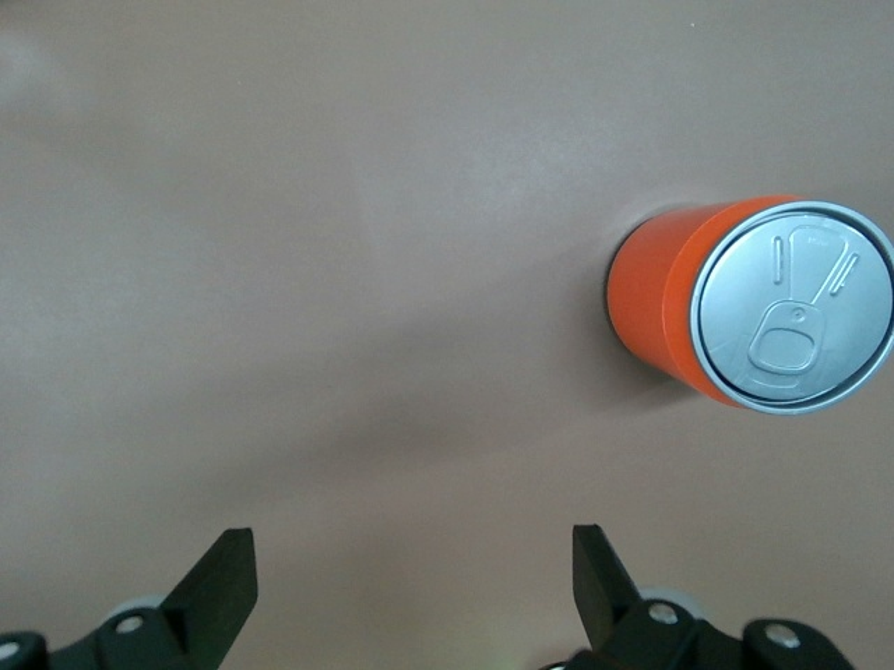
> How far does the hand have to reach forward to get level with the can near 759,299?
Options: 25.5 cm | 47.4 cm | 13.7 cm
25.5 cm
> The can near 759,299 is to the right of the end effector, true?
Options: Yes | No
Yes
